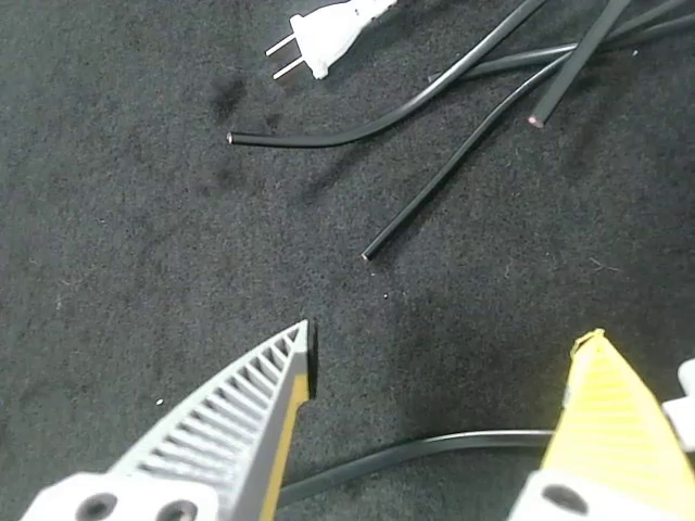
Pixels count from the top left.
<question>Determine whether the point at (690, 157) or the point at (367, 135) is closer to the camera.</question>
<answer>the point at (690, 157)</answer>
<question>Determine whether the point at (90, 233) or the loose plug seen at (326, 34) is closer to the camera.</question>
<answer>the loose plug seen at (326, 34)</answer>
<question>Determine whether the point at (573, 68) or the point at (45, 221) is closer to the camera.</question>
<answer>the point at (573, 68)</answer>
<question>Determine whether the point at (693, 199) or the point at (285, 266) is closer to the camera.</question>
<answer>the point at (693, 199)</answer>
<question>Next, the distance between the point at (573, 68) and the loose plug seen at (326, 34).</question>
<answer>about 11.4 centimeters</answer>
